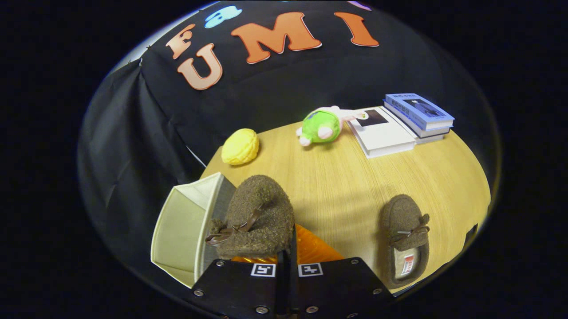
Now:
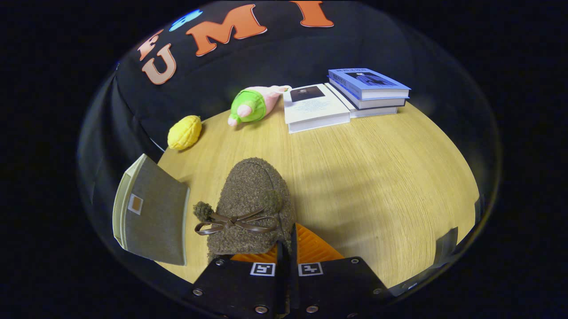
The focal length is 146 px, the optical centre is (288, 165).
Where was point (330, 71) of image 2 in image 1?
[387, 96]
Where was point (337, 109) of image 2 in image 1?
[405, 137]
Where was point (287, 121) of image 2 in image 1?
[367, 147]
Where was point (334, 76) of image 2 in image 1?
[393, 102]
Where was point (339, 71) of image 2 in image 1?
[395, 96]
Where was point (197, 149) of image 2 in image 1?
[259, 166]
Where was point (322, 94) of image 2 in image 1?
[385, 119]
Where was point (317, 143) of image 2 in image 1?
[394, 168]
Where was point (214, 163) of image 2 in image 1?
[290, 184]
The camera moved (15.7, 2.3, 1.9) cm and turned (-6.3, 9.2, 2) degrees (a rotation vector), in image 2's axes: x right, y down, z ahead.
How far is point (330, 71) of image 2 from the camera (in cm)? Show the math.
Same point in image 1: (387, 96)
Lens distortion: too large to triangulate
Depth by eye ≈ 39.7 cm
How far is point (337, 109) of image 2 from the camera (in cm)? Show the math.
Same point in image 1: (405, 137)
Lens distortion: too large to triangulate
Depth by eye ≈ 33.2 cm
